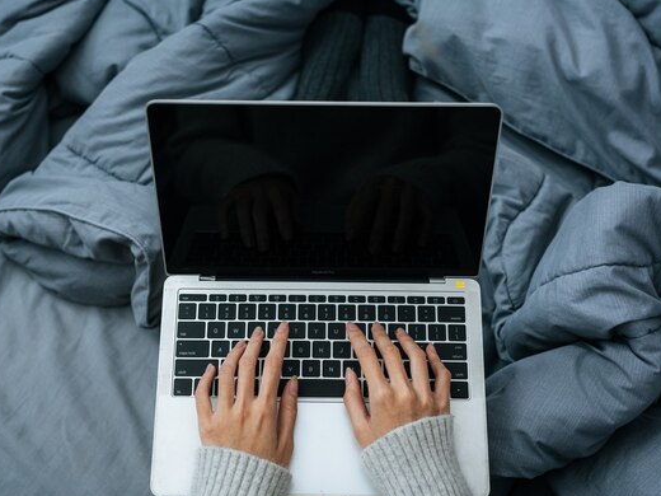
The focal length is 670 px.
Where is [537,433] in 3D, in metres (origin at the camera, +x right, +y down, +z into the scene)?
(0.23, 0.20, 0.73)

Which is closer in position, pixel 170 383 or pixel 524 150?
pixel 170 383

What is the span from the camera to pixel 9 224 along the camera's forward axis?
88 centimetres

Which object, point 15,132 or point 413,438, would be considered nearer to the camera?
point 413,438

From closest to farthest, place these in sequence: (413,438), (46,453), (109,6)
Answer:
(413,438), (46,453), (109,6)

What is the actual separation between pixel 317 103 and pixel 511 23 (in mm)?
409

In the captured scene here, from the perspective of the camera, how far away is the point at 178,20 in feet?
3.36

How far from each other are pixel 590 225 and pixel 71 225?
2.08 feet

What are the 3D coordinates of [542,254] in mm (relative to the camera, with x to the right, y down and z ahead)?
(281, 9, 886)

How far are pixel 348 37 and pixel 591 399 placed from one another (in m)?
0.64

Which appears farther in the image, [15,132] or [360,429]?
[15,132]

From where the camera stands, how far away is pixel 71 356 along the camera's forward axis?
35.4 inches

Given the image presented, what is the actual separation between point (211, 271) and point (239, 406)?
6.4 inches

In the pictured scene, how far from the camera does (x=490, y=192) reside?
0.73 m

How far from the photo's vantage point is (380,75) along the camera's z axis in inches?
39.7

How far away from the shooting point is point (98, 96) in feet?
3.26

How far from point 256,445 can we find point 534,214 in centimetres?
47

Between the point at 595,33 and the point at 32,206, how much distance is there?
31.1 inches

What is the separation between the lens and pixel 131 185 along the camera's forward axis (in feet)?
3.03

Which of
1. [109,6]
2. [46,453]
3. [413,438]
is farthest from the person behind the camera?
[109,6]

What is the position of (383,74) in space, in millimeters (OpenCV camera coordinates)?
(80, -263, 1010)

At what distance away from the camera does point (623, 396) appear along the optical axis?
705mm

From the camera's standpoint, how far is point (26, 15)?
3.29 ft
